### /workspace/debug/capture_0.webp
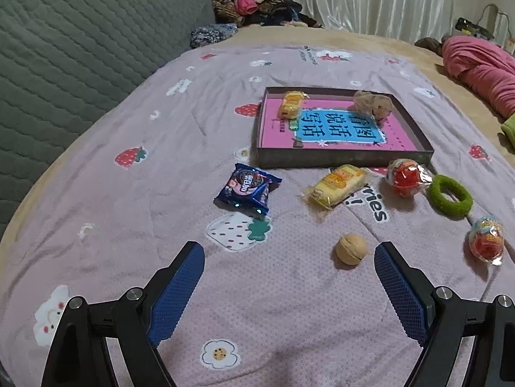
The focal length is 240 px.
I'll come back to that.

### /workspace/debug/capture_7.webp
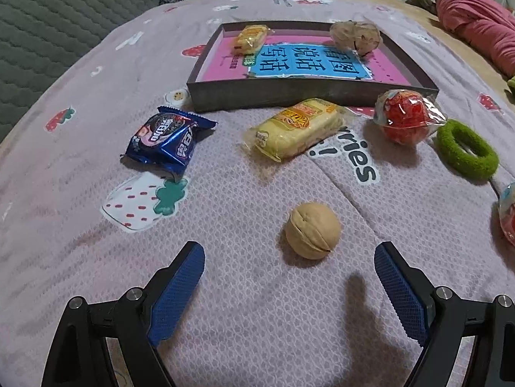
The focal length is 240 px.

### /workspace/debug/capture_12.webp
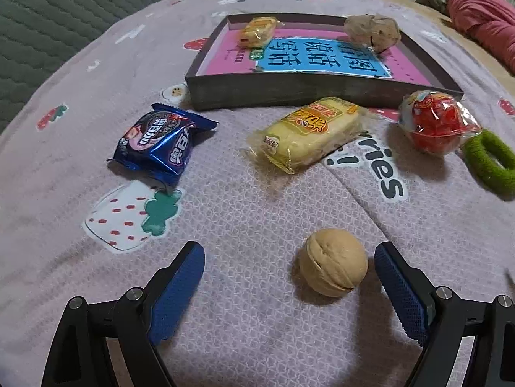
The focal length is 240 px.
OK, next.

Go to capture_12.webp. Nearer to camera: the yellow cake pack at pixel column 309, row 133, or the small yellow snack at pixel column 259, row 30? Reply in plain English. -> Pretty sure it's the yellow cake pack.
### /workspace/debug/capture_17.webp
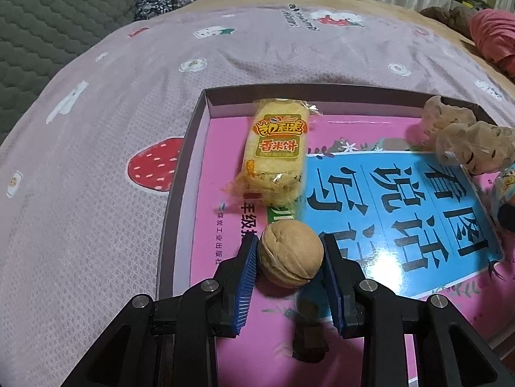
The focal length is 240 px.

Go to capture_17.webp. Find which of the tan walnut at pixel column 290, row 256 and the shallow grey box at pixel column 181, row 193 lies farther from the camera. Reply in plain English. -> The shallow grey box is the farther one.
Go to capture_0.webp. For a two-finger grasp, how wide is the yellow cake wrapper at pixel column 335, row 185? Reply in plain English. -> Maybe 40 mm.
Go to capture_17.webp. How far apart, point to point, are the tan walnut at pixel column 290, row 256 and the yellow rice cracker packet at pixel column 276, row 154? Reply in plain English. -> I get 65 mm.
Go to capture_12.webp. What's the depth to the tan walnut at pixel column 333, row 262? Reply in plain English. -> That's 100 mm.
